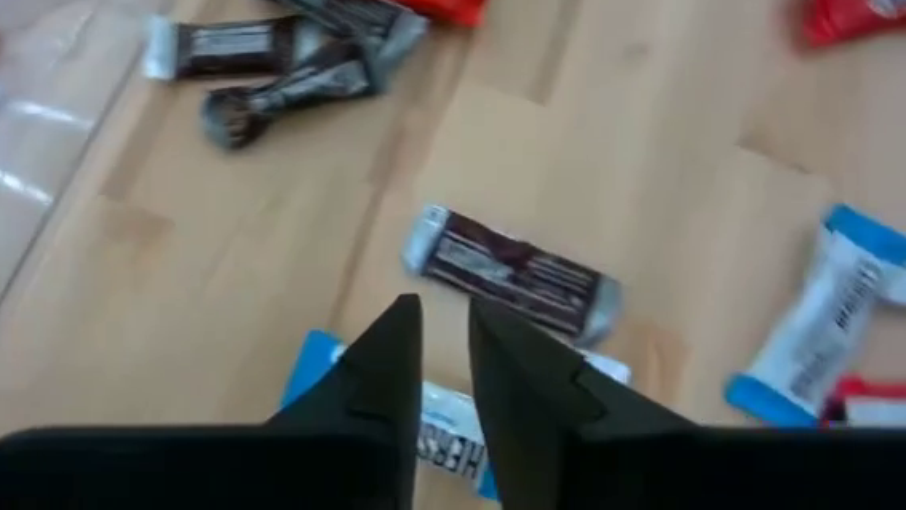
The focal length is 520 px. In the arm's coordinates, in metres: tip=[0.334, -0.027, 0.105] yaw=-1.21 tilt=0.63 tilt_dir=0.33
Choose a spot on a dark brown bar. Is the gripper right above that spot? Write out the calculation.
Dark brown bar: at (513, 274)
Where the gripper would land: (417, 345)
Error right in the image ~ 0.038 m
Error up in the image ~ 0.028 m
Image right, in the arm's axes = (cos(yaw), sin(yaw)) = (cos(-1.21), sin(-1.21)) = (0.353, -0.936)
Image up, in the arm's axes = (-sin(yaw), cos(yaw)) = (0.936, 0.353)
Move = error right * image right + error up * image up = 0.038 * (0.353, -0.936) + 0.028 * (0.936, 0.353) = (0.040, -0.026) m
Target = tip + move = (0.334, -0.027) + (0.040, -0.026) = (0.374, -0.053) m
Length of the move = sqrt(0.040**2 + (-0.026)**2) = 0.048 m
Lined up (within 0.02 m)? 0.048 >= 0.02, so no
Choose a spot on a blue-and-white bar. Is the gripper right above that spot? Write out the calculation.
Blue-and-white bar: at (441, 434)
Where the gripper would land: (417, 345)
Error right in the image ~ 0.009 m
Error up in the image ~ -0.033 m
Image right, in the arm's axes = (cos(yaw), sin(yaw)) = (cos(-1.21), sin(-1.21)) = (0.353, -0.936)
Image up, in the arm's axes = (-sin(yaw), cos(yaw)) = (0.936, 0.353)
Move = error right * image right + error up * image up = 0.009 * (0.353, -0.936) + (-0.033) * (0.936, 0.353) = (-0.028, -0.020) m
Target = tip + move = (0.334, -0.027) + (-0.028, -0.020) = (0.306, -0.047) m
Length of the move = sqrt((-0.028)**2 + (-0.020)**2) = 0.034 m
Lined up (within 0.02 m)? 0.034 >= 0.02, so no
